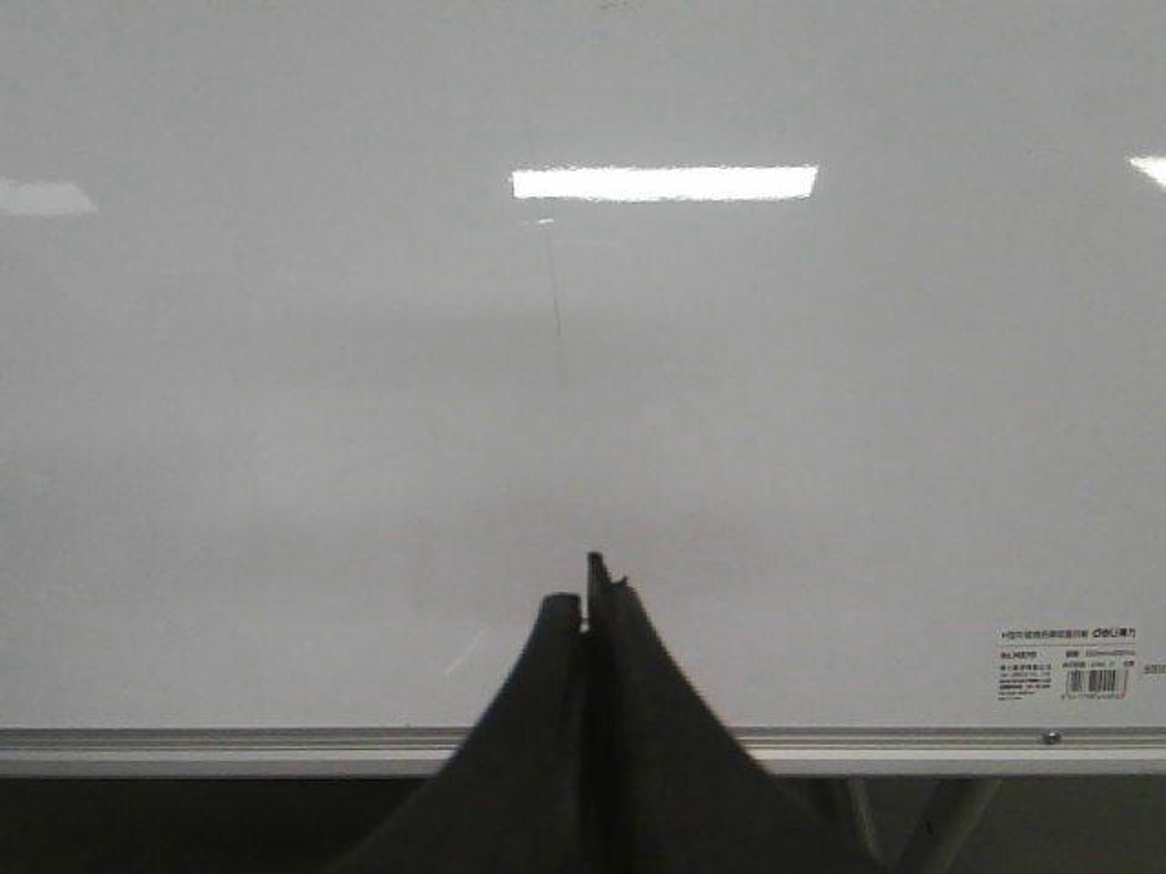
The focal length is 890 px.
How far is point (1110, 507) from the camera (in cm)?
30.4
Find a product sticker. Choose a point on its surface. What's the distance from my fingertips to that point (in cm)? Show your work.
Where the fingertips would meet: at (600, 662), depth: about 11.7 cm
Product sticker: at (1066, 667), depth: about 31.5 cm
Forward = object depth - fingertip depth = 31.5 - 11.7 = 19.8 cm
Right of the fingertips: about 16.7 cm
Down from the fingertips: about 5.6 cm
Total distance = sqrt(forward^2 + right^2 + down^2) = sqrt(19.8^2 + 16.7^2 + 5.6^2) = 26.5 cm
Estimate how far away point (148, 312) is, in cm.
30.0
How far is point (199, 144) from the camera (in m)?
0.290
